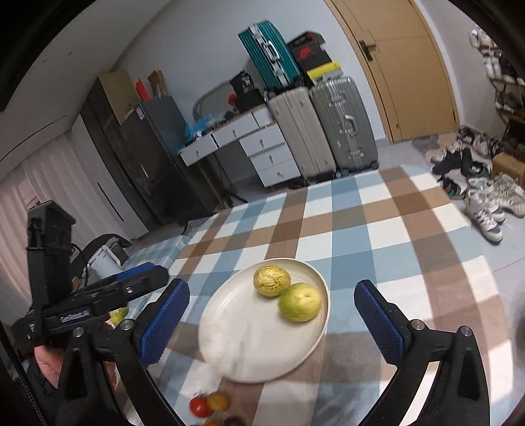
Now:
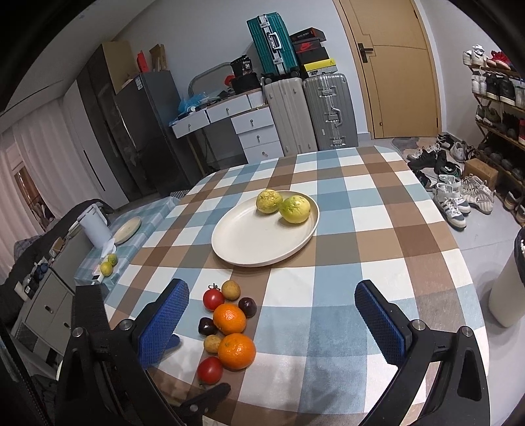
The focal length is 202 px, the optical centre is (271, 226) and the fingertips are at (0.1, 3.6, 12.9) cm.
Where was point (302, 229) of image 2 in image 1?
[311, 329]
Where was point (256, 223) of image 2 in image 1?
[254, 311]
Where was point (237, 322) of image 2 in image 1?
out of view
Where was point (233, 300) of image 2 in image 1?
[220, 411]
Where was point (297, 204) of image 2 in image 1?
[300, 303]
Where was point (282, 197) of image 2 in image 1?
[287, 276]
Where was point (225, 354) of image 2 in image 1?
out of view
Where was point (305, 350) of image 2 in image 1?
out of view
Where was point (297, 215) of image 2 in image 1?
[303, 314]
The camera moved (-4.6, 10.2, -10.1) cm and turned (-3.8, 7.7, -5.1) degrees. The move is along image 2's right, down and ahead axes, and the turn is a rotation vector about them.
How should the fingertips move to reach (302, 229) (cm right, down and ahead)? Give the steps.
Match in image 1: (311, 329)
Lens distortion: too large to triangulate
Estimated depth ≈ 33.0 cm
Right of the camera = (x - centre x) * depth / focal length = (302 - 271) * 33.0 / 202 = 5.1 cm
Down from the camera = (y - centre y) * depth / focal length = (229 - 226) * 33.0 / 202 = 0.5 cm
Offset = (right, down, depth) - fingertips = (5.1, 0.5, 33.0) - (0.1, 3.6, 12.9) = (5.0, -3.1, 20.1) cm
Between the fingers? no
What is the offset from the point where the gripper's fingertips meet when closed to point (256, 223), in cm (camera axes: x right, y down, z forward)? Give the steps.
Match in image 1: (254, 311)
Lens distortion: small
Without the rotation = (254, 311) rotated by (3.8, -7.7, 5.1) degrees = (220, 294)
Shift in y = 294 - 223 = 71 px
Pixels from centre = 294 - 226 = 68 px
Depth = (focal length * move down - pixels from centre * move ahead) / shift = (202 * 10.2 - 68 * (-10.1)) / 71 = (2060.4 - (-686.8)) / 71 = 2747.2 / 71 = 38.7 cm
Right of the camera = (x - centre x) * depth / focal length = (256 - 271) * 38.7 / 202 = -2.9 cm
Down from the camera = (y - centre y) * depth / focal length = (223 - 226) * 38.7 / 202 = -0.6 cm
Offset = (right, down, depth) - fingertips = (-2.9, -0.6, 38.7) - (0.1, 3.6, 12.9) = (-3.0, -4.2, 25.8) cm
Between the fingers? no
